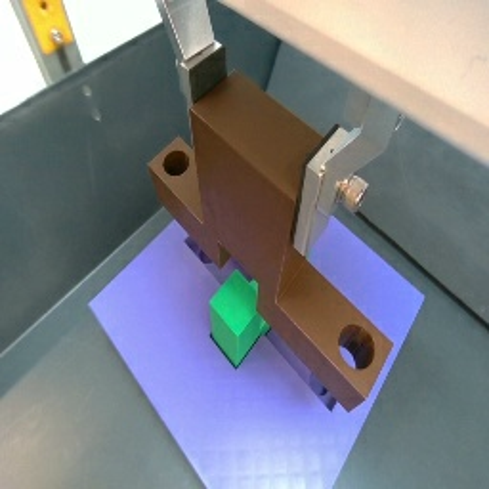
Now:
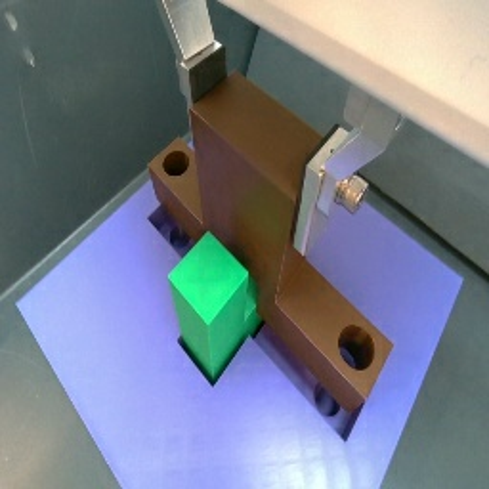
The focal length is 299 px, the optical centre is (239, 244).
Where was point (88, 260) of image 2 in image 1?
[140, 273]
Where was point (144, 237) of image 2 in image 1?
[182, 257]
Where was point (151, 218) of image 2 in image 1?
[187, 241]
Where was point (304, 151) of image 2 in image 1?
on the gripper
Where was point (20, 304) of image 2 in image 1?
[91, 305]
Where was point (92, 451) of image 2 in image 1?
[141, 419]
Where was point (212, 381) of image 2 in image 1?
[236, 366]
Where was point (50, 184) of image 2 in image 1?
[104, 209]
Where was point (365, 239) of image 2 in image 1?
[352, 264]
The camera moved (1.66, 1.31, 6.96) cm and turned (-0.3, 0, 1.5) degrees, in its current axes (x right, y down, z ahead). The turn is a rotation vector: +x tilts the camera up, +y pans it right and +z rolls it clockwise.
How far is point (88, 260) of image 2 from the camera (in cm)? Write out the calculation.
Match in image 1: (140, 273)
Lens distortion: small, but non-square pixels can throw off triangulation
Depth ~ 22.0 cm
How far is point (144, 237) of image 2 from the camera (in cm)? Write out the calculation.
Match in image 1: (182, 257)
Lens distortion: small
Without the rotation = (182, 257) rotated by (0.3, 0, -1.5) degrees = (182, 257)
Shift in x = 182 - 144 = 38 px
Pixels from centre = 182 - 239 = -57 px
Depth = (focal length * move right - pixels from centre * move ahead) / shift = (299 * 1.66 - (-57) * 6.96) / 38 = (496.34 - (-396.72)) / 38 = 893.06 / 38 = 23.5 cm
